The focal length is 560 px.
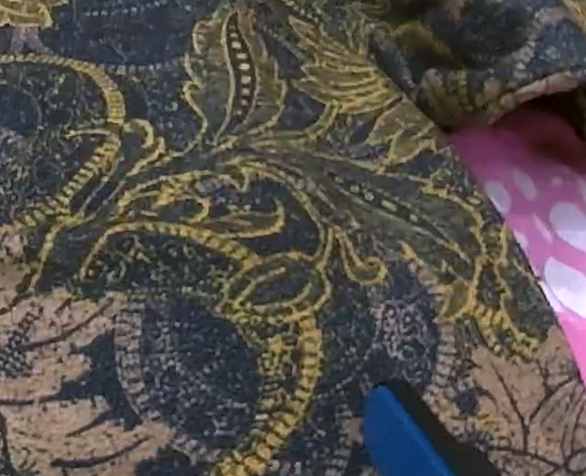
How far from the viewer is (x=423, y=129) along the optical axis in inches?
7.05

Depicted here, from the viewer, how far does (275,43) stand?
0.610 feet

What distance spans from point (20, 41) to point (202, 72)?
0.196ft

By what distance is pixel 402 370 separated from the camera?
12.4cm

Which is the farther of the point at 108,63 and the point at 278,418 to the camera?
the point at 108,63

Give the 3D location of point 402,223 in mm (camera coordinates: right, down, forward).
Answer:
(31, -4, 153)

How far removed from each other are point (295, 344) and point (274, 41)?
112 mm

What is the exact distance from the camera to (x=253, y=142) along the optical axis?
154mm

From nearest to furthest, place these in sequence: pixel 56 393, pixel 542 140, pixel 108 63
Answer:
pixel 56 393, pixel 108 63, pixel 542 140

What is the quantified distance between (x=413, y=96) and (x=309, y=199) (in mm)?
68

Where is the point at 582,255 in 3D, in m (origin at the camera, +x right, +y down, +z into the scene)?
(0.109, 0.007, 0.186)

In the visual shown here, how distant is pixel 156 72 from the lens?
16.2 cm

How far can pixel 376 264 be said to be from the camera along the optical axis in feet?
0.465

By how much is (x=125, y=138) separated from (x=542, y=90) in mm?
118

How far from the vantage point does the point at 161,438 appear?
0.102 m

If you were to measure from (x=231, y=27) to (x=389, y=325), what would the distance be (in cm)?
10.8

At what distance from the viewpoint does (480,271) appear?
0.145 meters

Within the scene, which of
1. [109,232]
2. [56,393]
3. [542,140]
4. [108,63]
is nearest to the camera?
[56,393]

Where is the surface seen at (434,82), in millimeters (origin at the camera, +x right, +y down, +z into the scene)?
(49, -50, 176)

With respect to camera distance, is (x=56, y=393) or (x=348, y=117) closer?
(x=56, y=393)

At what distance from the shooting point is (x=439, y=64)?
0.582 ft

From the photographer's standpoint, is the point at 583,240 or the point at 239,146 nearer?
the point at 239,146

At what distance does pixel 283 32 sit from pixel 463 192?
8.7 centimetres
